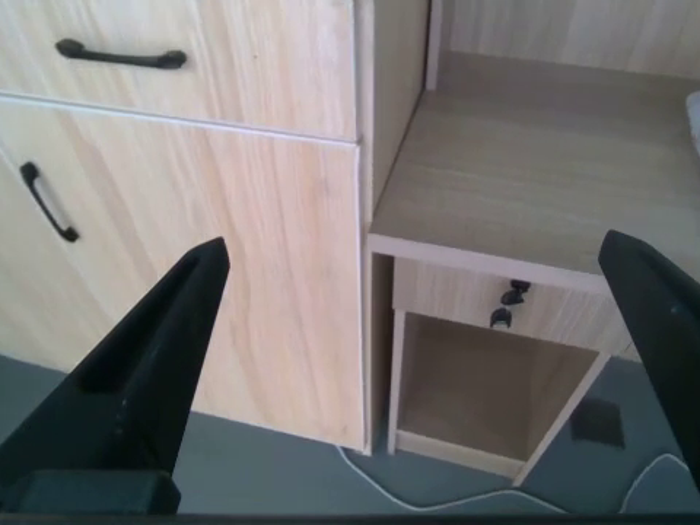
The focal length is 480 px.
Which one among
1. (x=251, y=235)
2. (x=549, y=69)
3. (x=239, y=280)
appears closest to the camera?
(x=251, y=235)

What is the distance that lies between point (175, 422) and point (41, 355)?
1.101 m

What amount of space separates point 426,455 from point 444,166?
65.1cm

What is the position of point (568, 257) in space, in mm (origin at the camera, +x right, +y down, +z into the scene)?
(217, -4, 469)

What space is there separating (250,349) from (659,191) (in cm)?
58.4

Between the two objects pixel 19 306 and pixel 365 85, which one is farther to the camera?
pixel 19 306

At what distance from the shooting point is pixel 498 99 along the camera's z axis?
659 millimetres

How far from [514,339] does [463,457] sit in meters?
0.269

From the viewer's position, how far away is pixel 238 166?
480 millimetres

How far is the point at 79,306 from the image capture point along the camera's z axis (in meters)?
0.795

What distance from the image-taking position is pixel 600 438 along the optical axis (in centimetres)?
98.8

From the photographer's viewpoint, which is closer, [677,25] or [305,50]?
[305,50]

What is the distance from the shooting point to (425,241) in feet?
1.599

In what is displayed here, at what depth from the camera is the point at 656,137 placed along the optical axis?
1.955ft

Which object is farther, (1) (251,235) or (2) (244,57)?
(1) (251,235)

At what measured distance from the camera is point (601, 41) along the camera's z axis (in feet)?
2.235

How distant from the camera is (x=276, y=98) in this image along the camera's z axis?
1.364 ft

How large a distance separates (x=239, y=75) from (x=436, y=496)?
86.1cm

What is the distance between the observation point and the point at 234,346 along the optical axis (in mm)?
745

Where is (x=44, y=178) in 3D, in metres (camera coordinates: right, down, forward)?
(-0.355, -0.097, 0.572)

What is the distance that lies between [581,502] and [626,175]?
27.18 inches

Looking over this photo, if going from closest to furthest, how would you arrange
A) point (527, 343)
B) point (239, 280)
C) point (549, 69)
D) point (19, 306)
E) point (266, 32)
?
1. point (266, 32)
2. point (239, 280)
3. point (549, 69)
4. point (19, 306)
5. point (527, 343)

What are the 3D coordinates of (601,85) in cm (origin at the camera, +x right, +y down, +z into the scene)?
(36.0, -25.3, 67.8)
